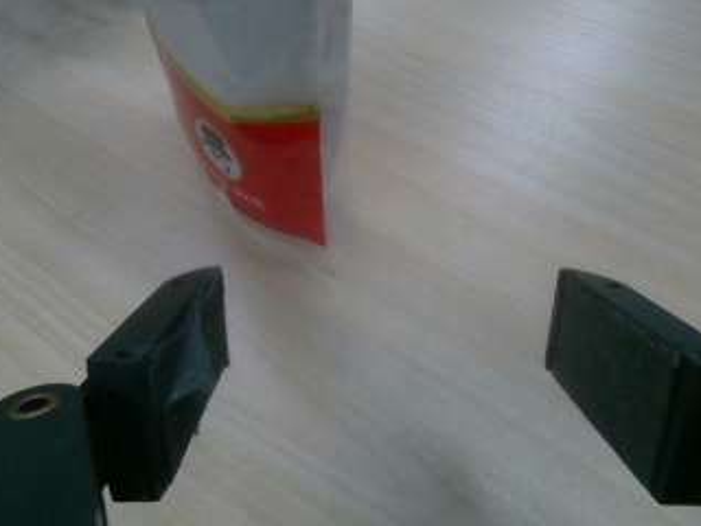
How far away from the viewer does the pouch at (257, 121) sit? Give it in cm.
It's about 12.8 cm away.

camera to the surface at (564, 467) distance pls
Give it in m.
I'd estimate 0.133 m.

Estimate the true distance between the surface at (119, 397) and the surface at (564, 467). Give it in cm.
12.1 cm

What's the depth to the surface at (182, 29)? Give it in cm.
Roughly 11.9 cm from the viewpoint.

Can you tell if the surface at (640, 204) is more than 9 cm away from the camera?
yep

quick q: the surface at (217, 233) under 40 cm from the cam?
yep

